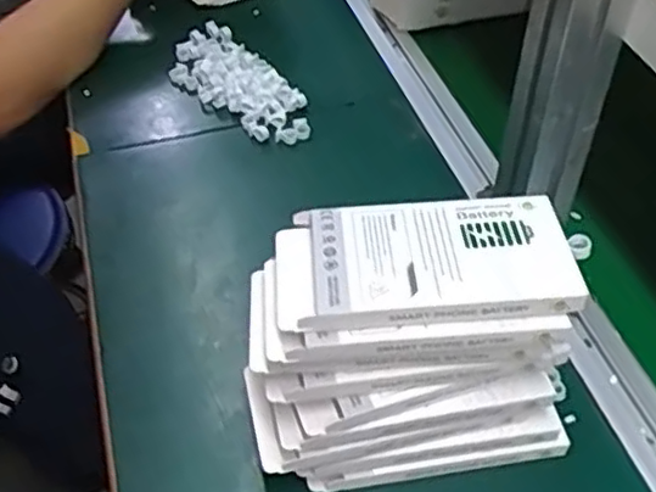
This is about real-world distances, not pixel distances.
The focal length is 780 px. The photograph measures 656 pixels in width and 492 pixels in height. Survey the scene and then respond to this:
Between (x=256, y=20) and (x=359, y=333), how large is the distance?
1.565ft

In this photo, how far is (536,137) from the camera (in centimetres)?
49.1

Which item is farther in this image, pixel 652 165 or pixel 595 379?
pixel 652 165

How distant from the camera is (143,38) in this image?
30.42 inches

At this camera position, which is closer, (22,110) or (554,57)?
(554,57)

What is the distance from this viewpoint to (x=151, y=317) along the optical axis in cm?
52.6

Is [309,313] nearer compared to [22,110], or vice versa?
[309,313]

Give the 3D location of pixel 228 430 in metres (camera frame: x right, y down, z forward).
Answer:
(-0.061, 0.112, 0.472)

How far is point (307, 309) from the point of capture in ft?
1.263

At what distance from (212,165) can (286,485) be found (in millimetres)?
286

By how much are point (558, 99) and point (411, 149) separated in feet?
0.593

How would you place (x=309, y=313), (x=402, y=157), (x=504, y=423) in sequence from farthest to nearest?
(x=402, y=157)
(x=504, y=423)
(x=309, y=313)

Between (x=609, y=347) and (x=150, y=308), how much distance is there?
31.1 centimetres

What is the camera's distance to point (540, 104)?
1.566ft

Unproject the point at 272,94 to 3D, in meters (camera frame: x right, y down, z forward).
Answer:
(-0.048, -0.131, 0.670)

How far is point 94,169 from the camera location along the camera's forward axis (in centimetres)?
63.5

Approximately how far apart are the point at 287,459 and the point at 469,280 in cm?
13.7

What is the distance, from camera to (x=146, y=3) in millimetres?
786

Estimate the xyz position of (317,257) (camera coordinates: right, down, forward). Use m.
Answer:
(-0.006, 0.006, 0.408)

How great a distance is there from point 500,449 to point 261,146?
321mm

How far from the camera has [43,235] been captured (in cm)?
103.4

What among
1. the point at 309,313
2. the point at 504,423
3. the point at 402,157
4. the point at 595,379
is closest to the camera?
the point at 309,313

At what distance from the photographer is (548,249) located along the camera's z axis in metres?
0.406
